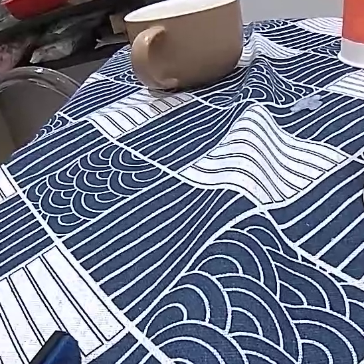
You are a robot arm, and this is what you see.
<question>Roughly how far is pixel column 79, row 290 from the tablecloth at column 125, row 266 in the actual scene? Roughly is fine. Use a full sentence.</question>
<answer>Pixel column 79, row 290 and the tablecloth at column 125, row 266 are 0.02 m apart.</answer>
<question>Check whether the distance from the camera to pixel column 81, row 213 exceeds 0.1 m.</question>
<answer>yes</answer>
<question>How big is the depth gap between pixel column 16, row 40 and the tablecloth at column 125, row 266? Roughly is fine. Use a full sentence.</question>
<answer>Along the depth axis, pixel column 16, row 40 lies beyond the tablecloth at column 125, row 266 by 0.67 m.</answer>
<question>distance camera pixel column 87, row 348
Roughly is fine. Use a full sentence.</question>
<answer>From the viewpoint of this photo, pixel column 87, row 348 is 0.14 m away.</answer>
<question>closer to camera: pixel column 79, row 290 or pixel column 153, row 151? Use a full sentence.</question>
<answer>When pixel column 79, row 290 and pixel column 153, row 151 are compared by distance to the camera, the closer is pixel column 79, row 290.</answer>
